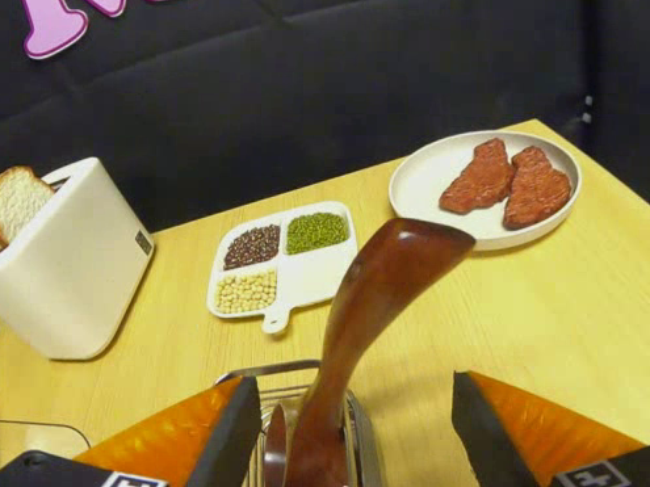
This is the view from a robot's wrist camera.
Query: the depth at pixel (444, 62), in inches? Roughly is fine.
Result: It's 22 in away.
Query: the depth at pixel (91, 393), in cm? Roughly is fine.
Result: I'd say 36 cm.
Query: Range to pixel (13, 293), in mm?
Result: I'd say 327 mm.
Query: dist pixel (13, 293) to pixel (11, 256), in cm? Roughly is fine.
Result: ~5 cm
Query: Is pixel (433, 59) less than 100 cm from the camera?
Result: Yes
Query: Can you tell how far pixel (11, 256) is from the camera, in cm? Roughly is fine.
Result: That's 31 cm.
